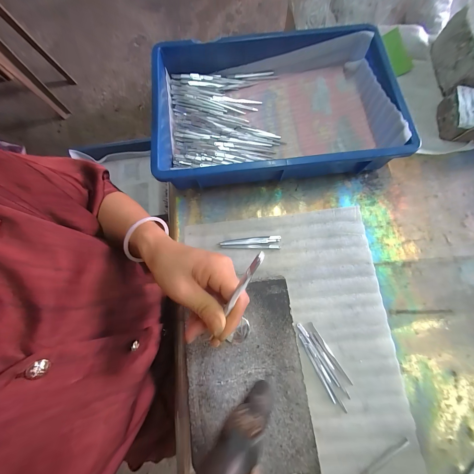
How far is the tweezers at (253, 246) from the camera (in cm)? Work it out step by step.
Edges: (219, 246), (280, 246)
True size across the line of sight ≈ 10.8 cm
Apparent size = 280 - 219 = 61 px
Focal length ≈ 210 px
Distance = focal length × true size / apparent size = 210 × 10.8 / 61 = 37.2 cm
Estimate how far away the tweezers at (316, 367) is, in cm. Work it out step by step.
Edges: (299, 330), (336, 404)
True size across the line of sight ≈ 12.6 cm
Apparent size = √((336 - 299)² + (404 - 330)²) = 83 px
Distance = focal length × true size / apparent size = 210 × 12.6 / 83 = 31.9 cm
